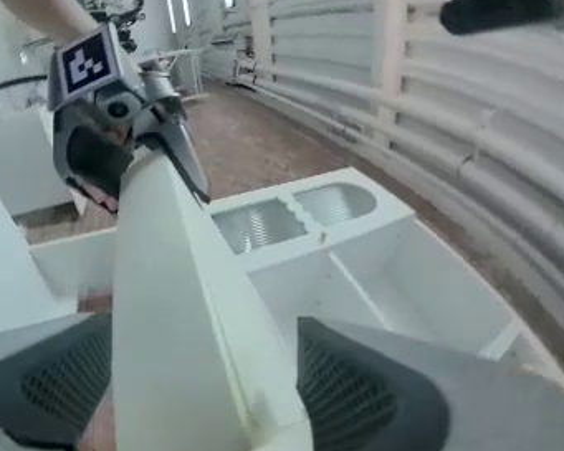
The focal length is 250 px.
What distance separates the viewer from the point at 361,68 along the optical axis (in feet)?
6.335

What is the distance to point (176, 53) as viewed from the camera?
2447mm

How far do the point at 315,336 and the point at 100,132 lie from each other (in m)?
0.232

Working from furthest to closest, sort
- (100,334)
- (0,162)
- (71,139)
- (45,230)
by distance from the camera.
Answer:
1. (45,230)
2. (0,162)
3. (71,139)
4. (100,334)

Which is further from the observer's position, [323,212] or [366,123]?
[366,123]

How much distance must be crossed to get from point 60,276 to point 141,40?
16.491ft

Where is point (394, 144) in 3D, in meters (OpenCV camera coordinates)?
(0.750, -0.499, 1.608)

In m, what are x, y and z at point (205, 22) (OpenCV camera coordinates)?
(-1.222, -3.953, 3.755)

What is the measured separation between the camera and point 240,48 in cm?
330.2

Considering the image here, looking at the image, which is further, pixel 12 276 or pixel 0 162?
pixel 0 162

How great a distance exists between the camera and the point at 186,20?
3646 mm

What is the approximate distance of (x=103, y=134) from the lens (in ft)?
0.595

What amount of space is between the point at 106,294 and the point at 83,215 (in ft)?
2.134

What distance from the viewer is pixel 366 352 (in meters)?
0.069

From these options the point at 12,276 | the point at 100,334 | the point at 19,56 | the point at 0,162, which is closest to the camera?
the point at 100,334

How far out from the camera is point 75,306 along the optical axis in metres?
0.630

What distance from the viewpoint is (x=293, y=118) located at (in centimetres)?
241.9

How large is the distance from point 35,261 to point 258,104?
2.847m

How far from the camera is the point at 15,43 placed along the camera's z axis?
126.6 cm

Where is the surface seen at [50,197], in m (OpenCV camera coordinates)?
(-1.161, -0.115, 0.905)

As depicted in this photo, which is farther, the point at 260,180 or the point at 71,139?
the point at 260,180

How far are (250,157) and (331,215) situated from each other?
1115 mm

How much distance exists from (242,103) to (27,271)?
2.949 metres
